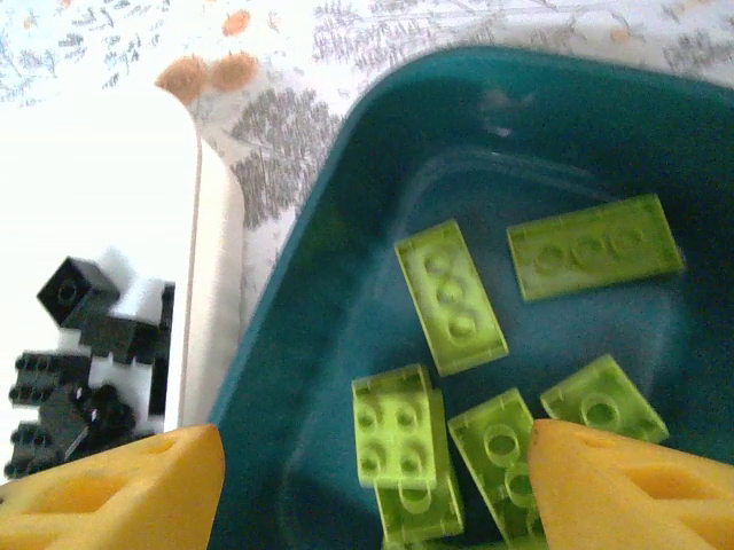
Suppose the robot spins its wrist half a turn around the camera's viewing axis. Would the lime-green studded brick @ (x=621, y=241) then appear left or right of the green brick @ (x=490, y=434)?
left
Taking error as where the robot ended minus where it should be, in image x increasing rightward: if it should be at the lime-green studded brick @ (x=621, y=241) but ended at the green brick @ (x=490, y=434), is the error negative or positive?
negative
